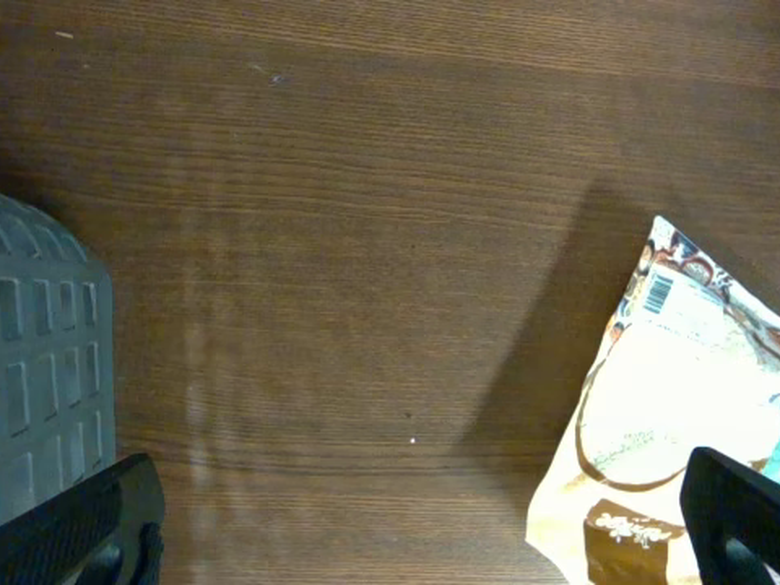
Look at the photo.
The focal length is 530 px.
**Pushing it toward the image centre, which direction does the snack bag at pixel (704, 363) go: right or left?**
left

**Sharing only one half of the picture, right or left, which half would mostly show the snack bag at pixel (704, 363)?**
right

